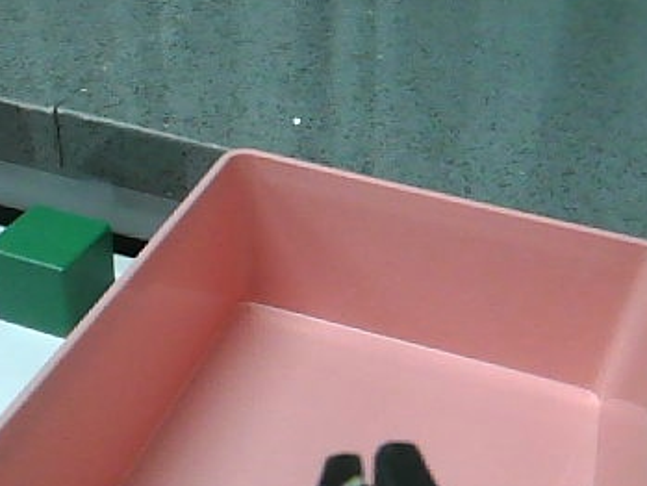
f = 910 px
Measured from the camera, the closer of the spot at pixel (571, 88) and the spot at pixel (301, 206) is the spot at pixel (301, 206).
The distance from the camera to the spot at pixel (479, 481) is 45.0 centimetres.
Of the spot at pixel (295, 171) and the spot at pixel (75, 451), the more remote from the camera is the spot at pixel (295, 171).
Along the camera's viewing axis, the spot at pixel (293, 177) is 48.8 centimetres out.
The image puts the spot at pixel (88, 160) at a depth of 54.2 centimetres.
The vector from the spot at pixel (571, 88) to the spot at pixel (479, 481) has a length of 29.5 centimetres.
